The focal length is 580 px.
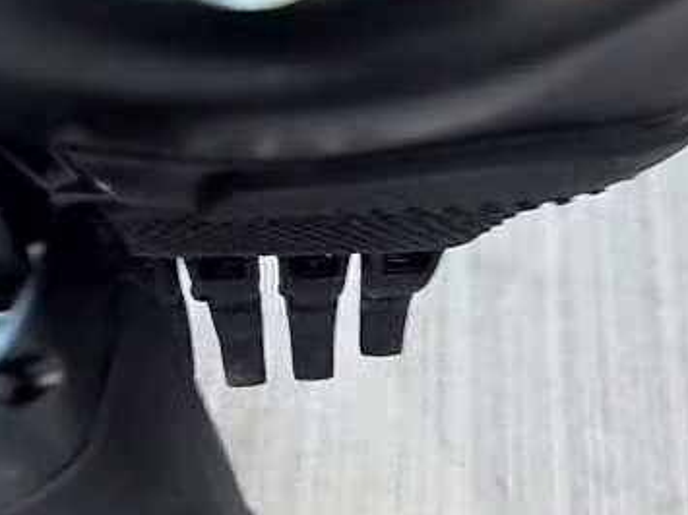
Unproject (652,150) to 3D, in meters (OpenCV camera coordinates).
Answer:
(0.036, -0.012, 0.073)

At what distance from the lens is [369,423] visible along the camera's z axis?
651 mm

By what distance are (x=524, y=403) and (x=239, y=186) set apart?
0.625m

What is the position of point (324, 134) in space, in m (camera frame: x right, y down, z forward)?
(-0.002, -0.013, 0.063)

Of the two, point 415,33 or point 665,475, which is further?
point 665,475

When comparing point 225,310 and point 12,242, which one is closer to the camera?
point 12,242

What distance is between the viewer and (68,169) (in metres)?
0.061

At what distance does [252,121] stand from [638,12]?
1.52 inches

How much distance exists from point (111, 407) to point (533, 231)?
0.680m

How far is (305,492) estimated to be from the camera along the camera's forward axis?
633 millimetres

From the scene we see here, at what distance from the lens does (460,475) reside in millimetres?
619

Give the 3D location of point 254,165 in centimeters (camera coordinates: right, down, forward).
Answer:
(-1.0, -1.0, 6.5)

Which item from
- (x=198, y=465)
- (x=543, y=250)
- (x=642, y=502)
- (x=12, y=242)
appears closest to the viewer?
(x=12, y=242)

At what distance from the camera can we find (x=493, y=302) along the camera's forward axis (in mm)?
676

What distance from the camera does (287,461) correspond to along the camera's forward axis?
648 mm

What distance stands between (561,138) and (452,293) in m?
0.626

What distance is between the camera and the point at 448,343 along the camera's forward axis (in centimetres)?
66.9

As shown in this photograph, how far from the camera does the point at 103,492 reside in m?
0.062

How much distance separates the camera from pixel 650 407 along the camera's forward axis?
0.615 metres

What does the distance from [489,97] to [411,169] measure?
11 millimetres

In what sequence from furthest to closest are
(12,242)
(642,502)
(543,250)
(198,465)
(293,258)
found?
(543,250) > (642,502) > (293,258) > (198,465) > (12,242)

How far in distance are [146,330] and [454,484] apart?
61.1 cm
